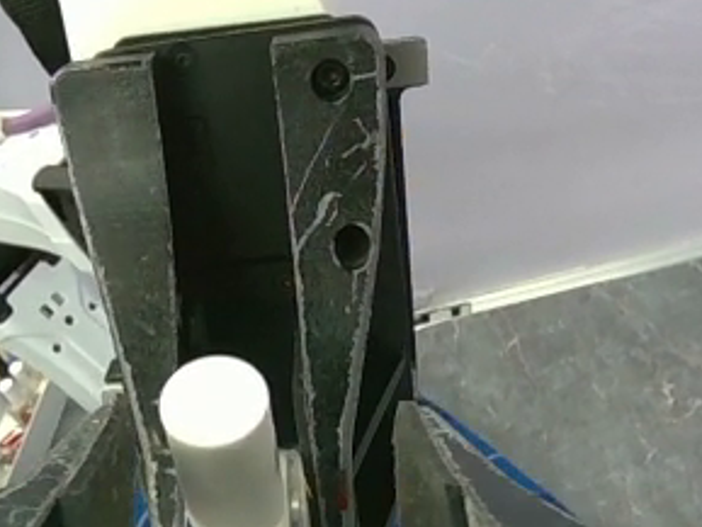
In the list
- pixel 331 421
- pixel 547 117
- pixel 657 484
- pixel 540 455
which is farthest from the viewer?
pixel 547 117

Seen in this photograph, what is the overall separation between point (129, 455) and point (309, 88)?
0.086 meters

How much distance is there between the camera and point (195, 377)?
0.137 metres

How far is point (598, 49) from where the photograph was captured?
2.505 ft

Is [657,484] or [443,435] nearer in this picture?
[443,435]

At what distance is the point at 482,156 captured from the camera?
835mm

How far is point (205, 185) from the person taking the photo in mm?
209

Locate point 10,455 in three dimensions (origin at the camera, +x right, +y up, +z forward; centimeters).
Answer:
(-33.2, -18.8, 90.0)

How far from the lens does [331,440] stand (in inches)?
6.94

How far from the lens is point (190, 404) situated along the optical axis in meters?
0.134

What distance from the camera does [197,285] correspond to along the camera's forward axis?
216mm

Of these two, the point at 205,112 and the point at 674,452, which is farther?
the point at 674,452

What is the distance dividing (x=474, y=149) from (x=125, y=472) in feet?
2.379

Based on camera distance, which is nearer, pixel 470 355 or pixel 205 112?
pixel 205 112

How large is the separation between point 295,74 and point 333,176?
2.2 cm

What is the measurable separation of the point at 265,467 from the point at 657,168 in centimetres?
75.6

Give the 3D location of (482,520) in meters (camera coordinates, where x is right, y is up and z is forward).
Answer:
(0.013, -0.026, 0.097)

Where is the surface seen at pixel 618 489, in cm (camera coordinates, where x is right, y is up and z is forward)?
(19.0, -16.2, 68.8)

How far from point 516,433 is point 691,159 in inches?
11.13

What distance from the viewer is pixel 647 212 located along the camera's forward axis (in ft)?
2.784

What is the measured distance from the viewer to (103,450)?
119 millimetres

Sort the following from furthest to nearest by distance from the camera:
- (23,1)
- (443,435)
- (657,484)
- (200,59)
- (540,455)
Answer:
(540,455) → (657,484) → (23,1) → (200,59) → (443,435)

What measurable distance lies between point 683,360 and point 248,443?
0.671m
